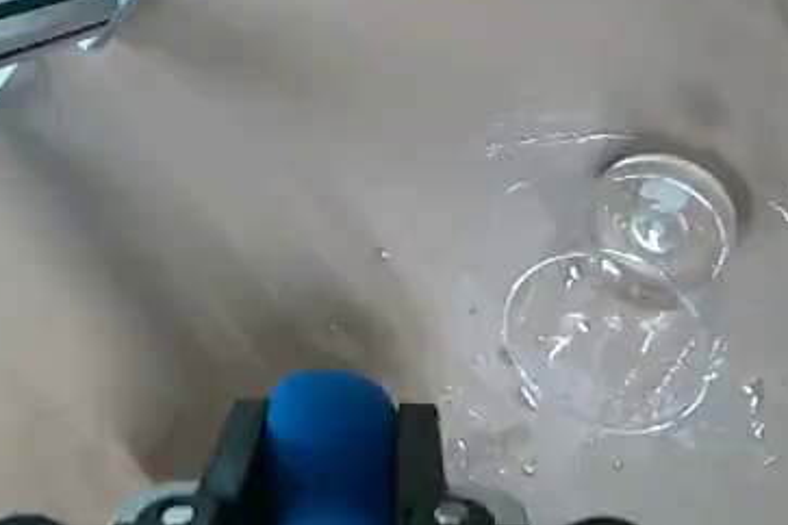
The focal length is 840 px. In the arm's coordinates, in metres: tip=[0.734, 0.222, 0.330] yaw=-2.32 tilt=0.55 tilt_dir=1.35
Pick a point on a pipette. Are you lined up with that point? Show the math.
Pipette: at (328, 461)
Spot straight below the gripper: (671, 38)
Offset right in the picture: about 0.010 m (as if seen from straight overhead; perspective puts the point's pixel left of the landing spot)
Offset up in the picture: about 0.014 m (as if seen from straight overhead; perspective puts the point's pixel below the landing spot)
Picture right, in the arm's axes = (cos(yaw), sin(yaw)) = (cos(-2.32), sin(-2.32)) = (-0.681, -0.732)
Picture up, in the arm's axes = (-sin(yaw), cos(yaw)) = (0.732, -0.681)
Move = offset right * picture right + offset up * picture up = 0.010 * (-0.681, -0.732) + 0.014 * (0.732, -0.681) = (0.003, -0.017) m
Target = tip + move = (0.734, 0.222) + (0.003, -0.017) = (0.737, 0.205) m
Distance to move = sqrt(0.003^2 + (-0.017)^2) = 0.017 m
Lined up (within 0.02 m)? 0.017 < 0.02, so yes
